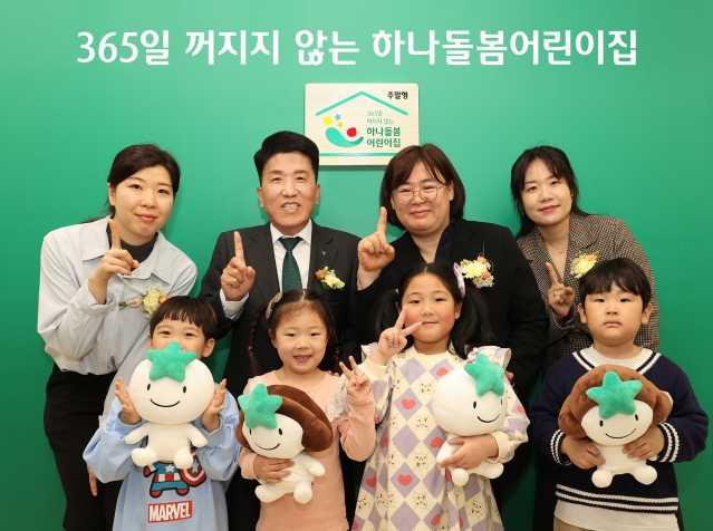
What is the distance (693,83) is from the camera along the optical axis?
325 centimetres

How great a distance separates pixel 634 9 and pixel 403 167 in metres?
1.63

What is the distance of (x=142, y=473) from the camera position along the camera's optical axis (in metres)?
2.21

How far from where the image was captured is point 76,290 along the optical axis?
254 centimetres

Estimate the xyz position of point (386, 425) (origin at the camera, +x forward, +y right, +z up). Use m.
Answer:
(2.30, 0.11, -0.58)

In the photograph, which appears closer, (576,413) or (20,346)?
(576,413)

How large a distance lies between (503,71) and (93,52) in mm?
2089

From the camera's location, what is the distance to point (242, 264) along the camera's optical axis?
8.12 ft

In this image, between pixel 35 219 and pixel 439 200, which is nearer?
pixel 439 200

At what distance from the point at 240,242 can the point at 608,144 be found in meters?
1.95

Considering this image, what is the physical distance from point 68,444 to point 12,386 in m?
0.86

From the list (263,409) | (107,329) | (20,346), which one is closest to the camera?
(263,409)

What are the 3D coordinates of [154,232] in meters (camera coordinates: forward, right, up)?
(2.69, -0.85, 0.14)

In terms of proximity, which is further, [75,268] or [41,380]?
[41,380]

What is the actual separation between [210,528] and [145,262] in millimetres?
1089

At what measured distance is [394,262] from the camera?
2688 millimetres

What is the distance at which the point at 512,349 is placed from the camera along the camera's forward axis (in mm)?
2553

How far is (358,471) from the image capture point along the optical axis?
10.1ft

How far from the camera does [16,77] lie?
10.6 ft

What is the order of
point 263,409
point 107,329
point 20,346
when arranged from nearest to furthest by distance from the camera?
1. point 263,409
2. point 107,329
3. point 20,346

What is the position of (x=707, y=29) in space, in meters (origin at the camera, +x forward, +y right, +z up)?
(3.24, 1.79, 1.20)

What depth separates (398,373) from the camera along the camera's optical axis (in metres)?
2.32

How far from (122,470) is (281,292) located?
851mm
